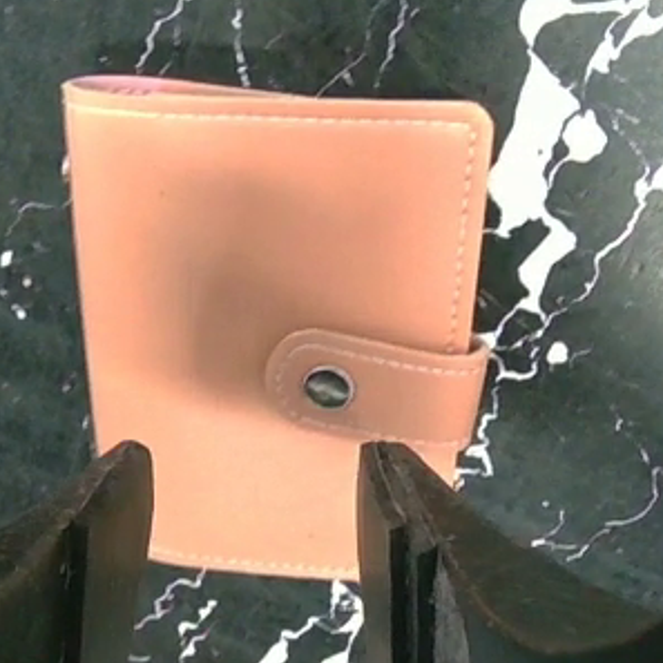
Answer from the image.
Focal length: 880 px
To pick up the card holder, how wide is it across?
~75 millimetres

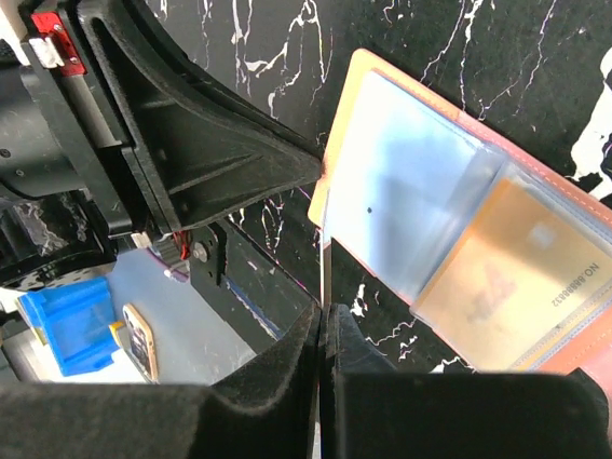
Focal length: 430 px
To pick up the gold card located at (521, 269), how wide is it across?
~54 millimetres

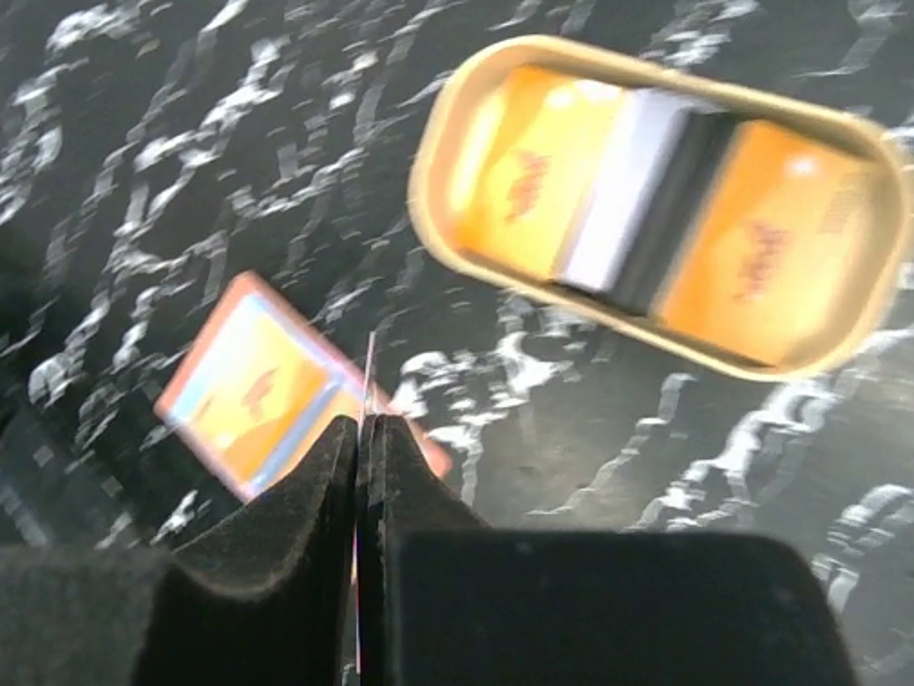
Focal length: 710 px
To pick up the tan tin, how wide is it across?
~103 millimetres

